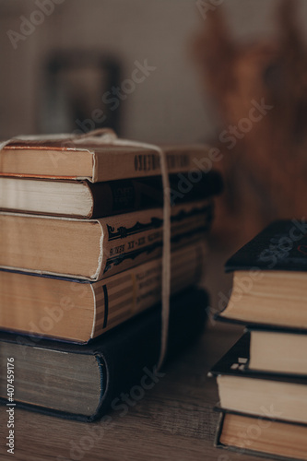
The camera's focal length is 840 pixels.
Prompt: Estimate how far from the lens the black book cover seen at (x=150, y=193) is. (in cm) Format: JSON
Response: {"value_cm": 85.3}

